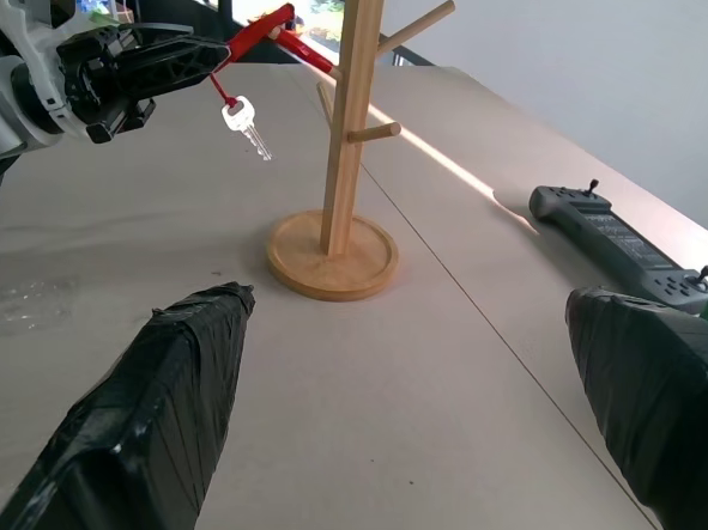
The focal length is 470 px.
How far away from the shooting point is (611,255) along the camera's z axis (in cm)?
45.3

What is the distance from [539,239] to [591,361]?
0.456m

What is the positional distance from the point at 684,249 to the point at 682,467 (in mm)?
565

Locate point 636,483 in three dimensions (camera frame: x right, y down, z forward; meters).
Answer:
(0.047, 0.036, 0.076)

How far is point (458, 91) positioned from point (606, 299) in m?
0.878

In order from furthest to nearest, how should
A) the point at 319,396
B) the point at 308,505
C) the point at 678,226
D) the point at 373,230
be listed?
1. the point at 678,226
2. the point at 373,230
3. the point at 319,396
4. the point at 308,505

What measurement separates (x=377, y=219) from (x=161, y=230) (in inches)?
8.53

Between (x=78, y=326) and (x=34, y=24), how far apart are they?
0.666ft

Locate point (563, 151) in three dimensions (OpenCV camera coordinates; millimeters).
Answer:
(329, -179, 733)

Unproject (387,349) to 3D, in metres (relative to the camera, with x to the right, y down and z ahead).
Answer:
(0.025, 0.065, 0.360)

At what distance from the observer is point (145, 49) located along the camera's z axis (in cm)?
29.8

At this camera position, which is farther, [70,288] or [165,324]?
[70,288]

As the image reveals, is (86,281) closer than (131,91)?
No

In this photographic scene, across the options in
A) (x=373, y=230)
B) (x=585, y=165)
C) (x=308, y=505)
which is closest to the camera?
(x=308, y=505)

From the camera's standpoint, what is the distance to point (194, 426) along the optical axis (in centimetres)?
7.2

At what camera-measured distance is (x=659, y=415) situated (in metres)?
0.070

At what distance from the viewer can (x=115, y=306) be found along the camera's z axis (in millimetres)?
364

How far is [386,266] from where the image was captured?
0.421m

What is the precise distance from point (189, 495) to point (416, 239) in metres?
0.426

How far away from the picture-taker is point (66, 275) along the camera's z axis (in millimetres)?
384

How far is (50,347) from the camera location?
0.329 meters

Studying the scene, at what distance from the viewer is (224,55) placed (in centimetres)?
29.7

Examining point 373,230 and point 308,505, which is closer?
point 308,505
